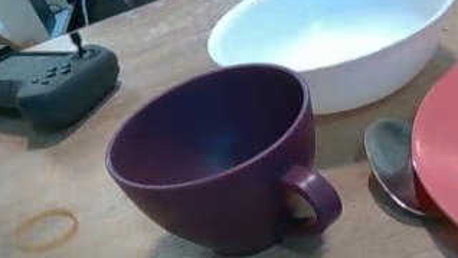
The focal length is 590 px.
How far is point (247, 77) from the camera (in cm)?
29.8
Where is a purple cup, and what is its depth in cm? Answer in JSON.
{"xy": [210, 157], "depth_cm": 31.4}
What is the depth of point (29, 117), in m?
0.464
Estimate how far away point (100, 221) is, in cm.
35.0
